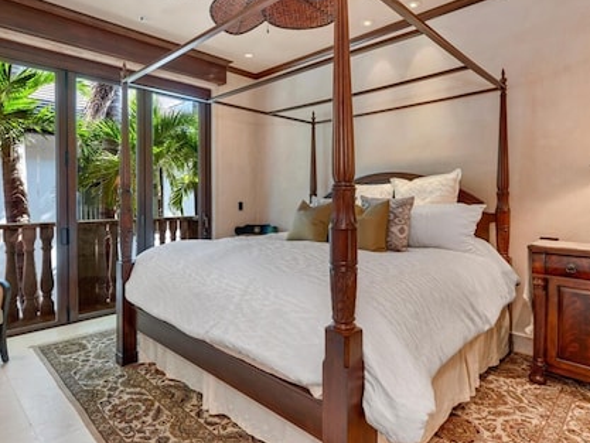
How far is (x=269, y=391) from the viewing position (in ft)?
5.55

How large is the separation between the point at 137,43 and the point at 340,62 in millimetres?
3219

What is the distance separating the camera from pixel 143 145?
4.03 m

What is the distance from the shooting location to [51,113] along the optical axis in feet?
11.3

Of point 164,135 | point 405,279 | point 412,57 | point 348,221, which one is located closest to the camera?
point 348,221

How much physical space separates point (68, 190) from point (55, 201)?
0.15 meters

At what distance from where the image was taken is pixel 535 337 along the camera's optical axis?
2.49 m

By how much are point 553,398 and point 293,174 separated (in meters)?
3.21

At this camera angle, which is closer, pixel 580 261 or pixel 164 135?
pixel 580 261

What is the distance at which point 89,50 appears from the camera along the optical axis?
3453 mm

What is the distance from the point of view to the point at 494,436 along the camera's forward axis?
1.94m

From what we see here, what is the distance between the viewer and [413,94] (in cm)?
350

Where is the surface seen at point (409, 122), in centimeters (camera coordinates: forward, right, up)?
(355, 104, 91)

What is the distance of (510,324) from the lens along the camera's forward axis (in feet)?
9.75

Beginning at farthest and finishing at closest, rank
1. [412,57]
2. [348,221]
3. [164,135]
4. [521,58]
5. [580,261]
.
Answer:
[164,135] > [412,57] > [521,58] > [580,261] > [348,221]

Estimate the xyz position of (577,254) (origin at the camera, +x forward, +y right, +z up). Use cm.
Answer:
(229, 162, -18)

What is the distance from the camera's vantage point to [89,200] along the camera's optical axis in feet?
12.2

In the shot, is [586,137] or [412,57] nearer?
[586,137]

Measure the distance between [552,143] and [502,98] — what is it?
0.46 metres

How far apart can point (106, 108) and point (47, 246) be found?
1.46 meters

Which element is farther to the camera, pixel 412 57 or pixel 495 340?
pixel 412 57

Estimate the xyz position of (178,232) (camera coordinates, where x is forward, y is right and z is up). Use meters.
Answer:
(4.43, -1.34, -0.12)

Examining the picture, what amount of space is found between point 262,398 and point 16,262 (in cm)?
290
